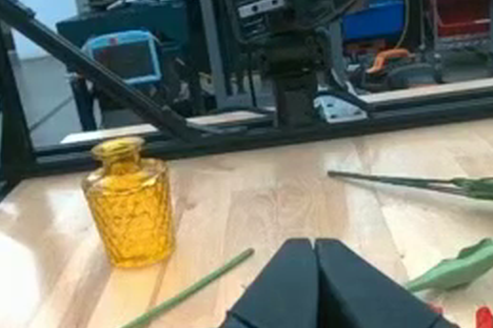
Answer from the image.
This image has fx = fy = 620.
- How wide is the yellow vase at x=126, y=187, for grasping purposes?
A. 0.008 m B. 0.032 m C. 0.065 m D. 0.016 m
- C
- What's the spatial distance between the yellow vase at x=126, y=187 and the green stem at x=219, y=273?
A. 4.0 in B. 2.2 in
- A
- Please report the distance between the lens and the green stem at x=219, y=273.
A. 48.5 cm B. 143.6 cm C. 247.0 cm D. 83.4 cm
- A
